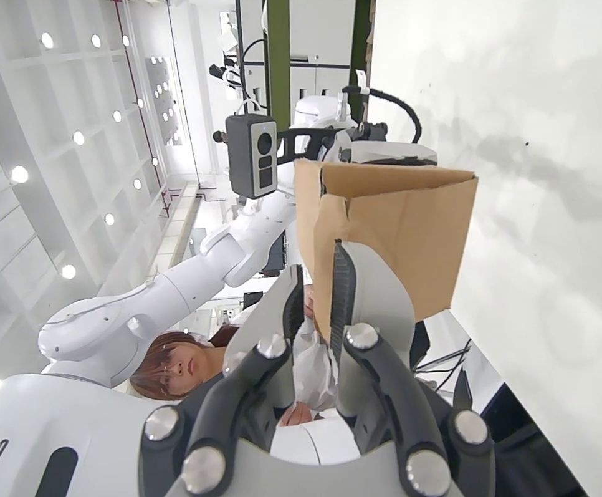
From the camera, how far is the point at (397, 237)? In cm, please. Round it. Looks like 15 cm.
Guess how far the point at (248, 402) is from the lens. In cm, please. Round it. Depth: 7 cm.
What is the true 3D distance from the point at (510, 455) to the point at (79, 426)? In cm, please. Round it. 76 cm or so.
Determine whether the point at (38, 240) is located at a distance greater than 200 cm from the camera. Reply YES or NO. YES.
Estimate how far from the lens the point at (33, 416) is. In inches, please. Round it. Around 11 in.
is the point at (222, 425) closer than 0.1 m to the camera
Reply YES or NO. YES.
